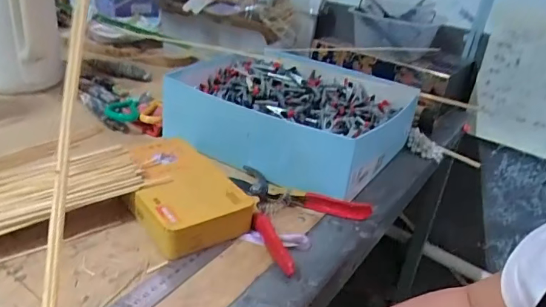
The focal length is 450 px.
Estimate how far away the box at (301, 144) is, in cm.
70.3
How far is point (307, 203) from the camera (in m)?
0.528
